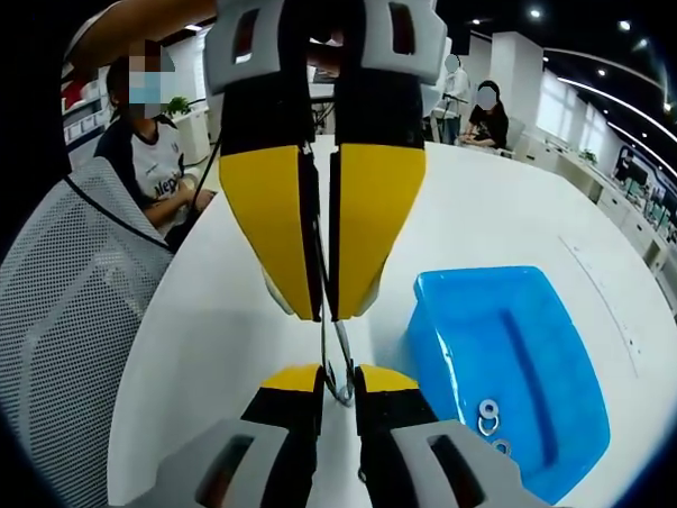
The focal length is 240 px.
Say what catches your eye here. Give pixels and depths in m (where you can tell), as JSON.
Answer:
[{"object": "tweezers", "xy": [345, 346]}, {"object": "blue container", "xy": [429, 342], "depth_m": 0.119}]

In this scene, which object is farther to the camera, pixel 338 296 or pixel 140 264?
pixel 140 264

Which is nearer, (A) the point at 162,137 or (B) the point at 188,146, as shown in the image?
(A) the point at 162,137

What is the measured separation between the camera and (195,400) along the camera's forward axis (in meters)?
0.116

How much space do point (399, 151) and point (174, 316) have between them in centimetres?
21.0

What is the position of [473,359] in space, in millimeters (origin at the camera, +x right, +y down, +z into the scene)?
(99, 77, 142)

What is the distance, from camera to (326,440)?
10.7 cm

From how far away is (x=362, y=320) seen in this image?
0.174 m

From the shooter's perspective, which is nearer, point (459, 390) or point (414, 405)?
point (414, 405)

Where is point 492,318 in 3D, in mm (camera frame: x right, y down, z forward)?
(131, 55, 167)

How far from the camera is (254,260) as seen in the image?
0.222m

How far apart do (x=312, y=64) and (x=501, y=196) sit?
431 millimetres

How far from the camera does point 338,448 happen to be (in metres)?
0.103

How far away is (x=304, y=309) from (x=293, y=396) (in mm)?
38

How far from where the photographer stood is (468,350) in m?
0.148

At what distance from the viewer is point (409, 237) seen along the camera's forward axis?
9.97 inches

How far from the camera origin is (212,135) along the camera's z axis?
3.268 metres

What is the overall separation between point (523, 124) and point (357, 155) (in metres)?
2.396
